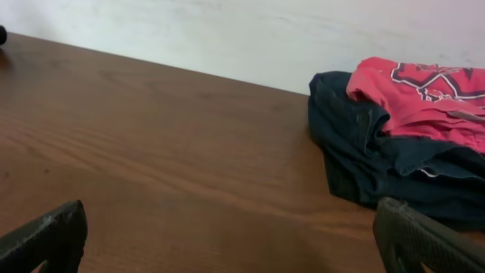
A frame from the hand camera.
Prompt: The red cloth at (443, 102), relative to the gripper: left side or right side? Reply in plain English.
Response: Right, as far as I can tell.

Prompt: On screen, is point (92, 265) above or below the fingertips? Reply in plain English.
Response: Point (92, 265) appears below the fingertips in the picture.

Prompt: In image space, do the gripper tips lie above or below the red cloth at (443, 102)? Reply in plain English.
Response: In the photo, the gripper tips are below the red cloth at (443, 102).

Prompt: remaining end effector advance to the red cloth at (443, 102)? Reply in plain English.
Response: 25.9 centimeters ahead.

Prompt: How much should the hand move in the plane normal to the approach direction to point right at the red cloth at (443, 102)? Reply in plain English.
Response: Go 26.2 centimeters to the right and 6.1 centimeters down.

